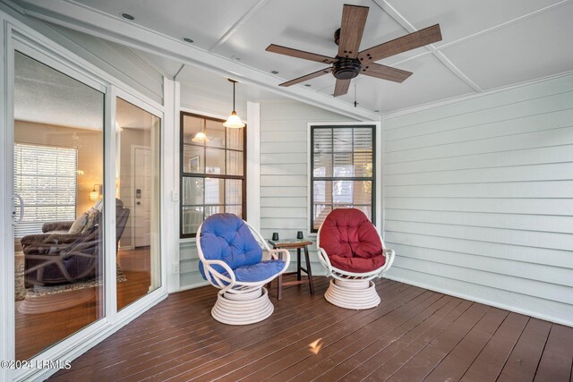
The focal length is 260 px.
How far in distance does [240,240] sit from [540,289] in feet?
10.9

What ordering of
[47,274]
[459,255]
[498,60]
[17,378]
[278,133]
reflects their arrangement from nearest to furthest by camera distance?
1. [17,378]
2. [47,274]
3. [498,60]
4. [459,255]
5. [278,133]

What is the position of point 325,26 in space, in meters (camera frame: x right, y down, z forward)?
(0.30, -1.28, 2.04)

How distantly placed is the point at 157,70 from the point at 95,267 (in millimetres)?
2190

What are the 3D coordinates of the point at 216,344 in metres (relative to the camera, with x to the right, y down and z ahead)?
(-0.59, 1.29, 2.20)

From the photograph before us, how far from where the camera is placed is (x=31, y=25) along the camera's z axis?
175cm

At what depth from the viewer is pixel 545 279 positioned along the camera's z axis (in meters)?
2.78

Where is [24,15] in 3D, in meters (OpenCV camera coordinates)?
(-1.71, -1.14, 1.71)

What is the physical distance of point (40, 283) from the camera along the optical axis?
77.3 inches

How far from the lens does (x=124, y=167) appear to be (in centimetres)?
263

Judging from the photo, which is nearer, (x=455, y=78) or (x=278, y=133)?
(x=455, y=78)

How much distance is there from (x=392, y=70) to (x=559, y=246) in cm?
257

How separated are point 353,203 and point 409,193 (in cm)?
83

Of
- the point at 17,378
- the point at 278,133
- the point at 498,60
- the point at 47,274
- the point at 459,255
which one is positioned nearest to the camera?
the point at 17,378

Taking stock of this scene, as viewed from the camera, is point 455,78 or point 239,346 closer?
point 239,346

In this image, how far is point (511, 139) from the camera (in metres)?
3.00

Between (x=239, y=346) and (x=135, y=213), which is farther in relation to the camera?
(x=135, y=213)

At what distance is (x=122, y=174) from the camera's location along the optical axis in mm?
2588

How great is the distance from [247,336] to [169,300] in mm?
1286

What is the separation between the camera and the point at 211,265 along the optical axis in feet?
8.76

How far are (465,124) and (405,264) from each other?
207cm

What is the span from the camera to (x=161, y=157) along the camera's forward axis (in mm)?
3168

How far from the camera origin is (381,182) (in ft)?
13.6
